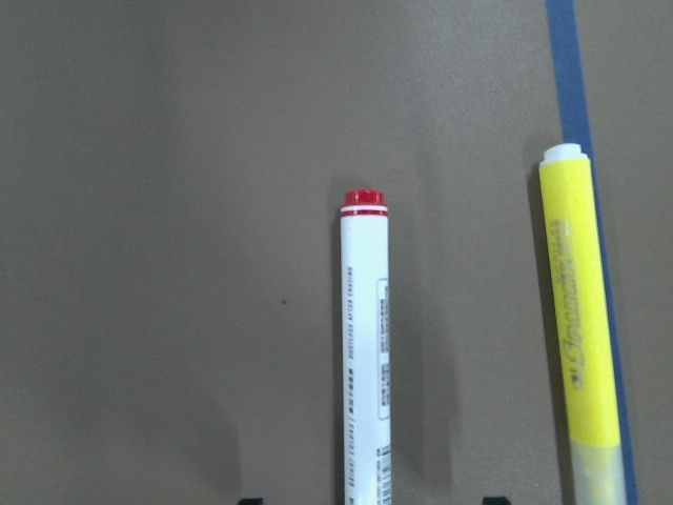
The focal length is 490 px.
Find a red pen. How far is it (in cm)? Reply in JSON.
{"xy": [365, 348], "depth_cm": 15.2}
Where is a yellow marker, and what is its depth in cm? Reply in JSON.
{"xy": [582, 325], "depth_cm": 15.3}
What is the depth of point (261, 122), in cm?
17.1
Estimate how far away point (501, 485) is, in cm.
16.5
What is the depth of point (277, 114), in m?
0.171
